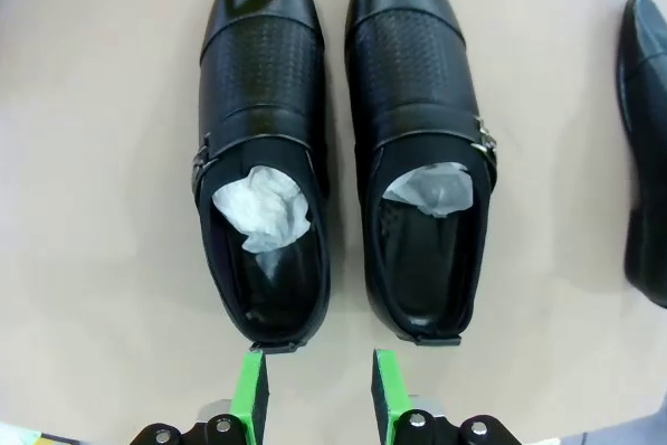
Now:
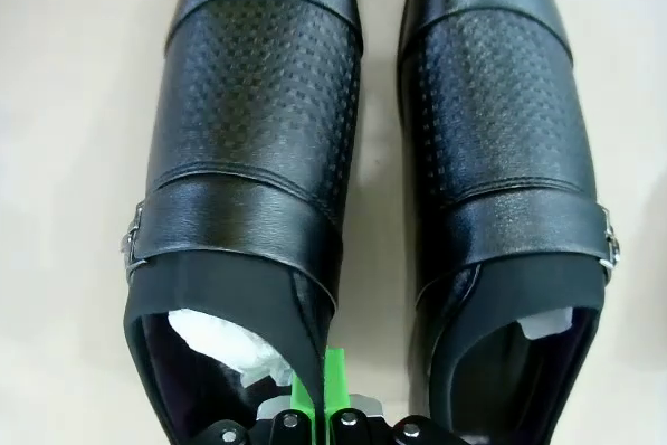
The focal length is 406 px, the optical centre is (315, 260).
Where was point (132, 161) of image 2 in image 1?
[170, 127]
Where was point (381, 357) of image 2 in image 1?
[353, 266]
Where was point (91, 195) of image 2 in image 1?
[138, 152]
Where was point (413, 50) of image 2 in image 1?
[351, 39]
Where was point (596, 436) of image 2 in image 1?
[559, 357]
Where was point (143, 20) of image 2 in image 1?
[179, 33]
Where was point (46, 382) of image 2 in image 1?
[85, 315]
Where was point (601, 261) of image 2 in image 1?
[475, 141]
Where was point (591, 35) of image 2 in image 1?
[491, 19]
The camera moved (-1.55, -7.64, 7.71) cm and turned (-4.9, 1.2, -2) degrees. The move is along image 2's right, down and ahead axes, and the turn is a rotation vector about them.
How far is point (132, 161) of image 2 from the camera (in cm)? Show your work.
Same point in image 1: (170, 127)
Lens distortion: too large to triangulate
Depth: about 19.2 cm
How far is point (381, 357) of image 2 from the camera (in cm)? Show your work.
Same point in image 1: (353, 266)
Lens distortion: small
With the camera's turn undone = (353, 266) rotated by (4.9, -1.2, 2) degrees = (345, 232)
Parallax in y = 232 - 357 = -125 px
Pixels from centre = 232 - 260 = -28 px
Depth = (focal length * move down - pixels from centre * move ahead) / parallax = (406 * (-7.64) - (-28) * 7.71) / (-125) = (-3101.84 - (-215.88)) / (-125) = -2885.96 / (-125) = 23.1 cm
